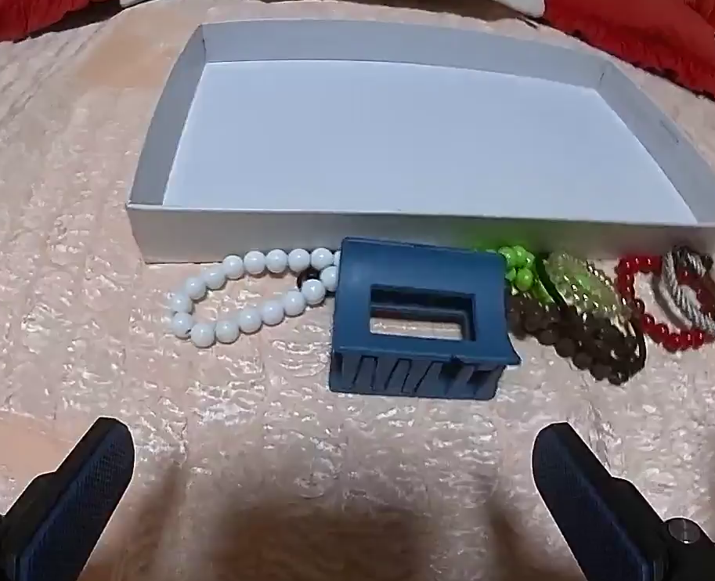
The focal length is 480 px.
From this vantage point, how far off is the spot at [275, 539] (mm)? 134 mm.
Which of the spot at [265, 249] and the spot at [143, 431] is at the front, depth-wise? The spot at [143, 431], by the look of it.
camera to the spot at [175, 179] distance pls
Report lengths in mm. Close to 233 mm.
